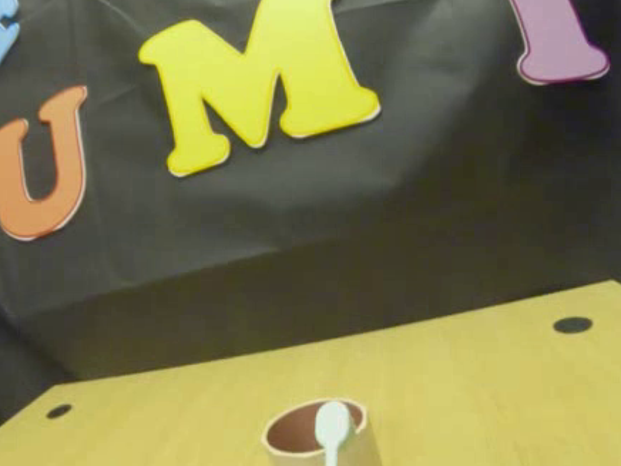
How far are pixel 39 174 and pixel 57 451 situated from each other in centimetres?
58.4

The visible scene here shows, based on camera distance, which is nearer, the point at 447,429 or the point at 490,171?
the point at 447,429

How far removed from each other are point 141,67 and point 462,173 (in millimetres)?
587

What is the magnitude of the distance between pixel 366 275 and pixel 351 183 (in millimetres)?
158

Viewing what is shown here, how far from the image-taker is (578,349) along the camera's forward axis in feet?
1.43

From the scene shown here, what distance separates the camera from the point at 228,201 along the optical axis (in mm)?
710

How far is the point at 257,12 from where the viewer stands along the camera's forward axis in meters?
0.69

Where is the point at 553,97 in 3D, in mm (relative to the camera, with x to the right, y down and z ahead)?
(339, -240, 572)

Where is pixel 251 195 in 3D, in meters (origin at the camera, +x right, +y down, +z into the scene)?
(-0.090, -0.066, 0.701)

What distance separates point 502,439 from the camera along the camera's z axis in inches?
12.75

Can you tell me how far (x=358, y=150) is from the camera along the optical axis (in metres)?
0.66

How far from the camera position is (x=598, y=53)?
0.53 m

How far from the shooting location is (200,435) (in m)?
0.47

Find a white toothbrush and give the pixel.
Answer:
(332, 462)

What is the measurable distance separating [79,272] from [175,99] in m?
0.39

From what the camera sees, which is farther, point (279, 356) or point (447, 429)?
point (279, 356)

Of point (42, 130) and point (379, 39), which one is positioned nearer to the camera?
point (379, 39)

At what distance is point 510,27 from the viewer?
1.849 feet
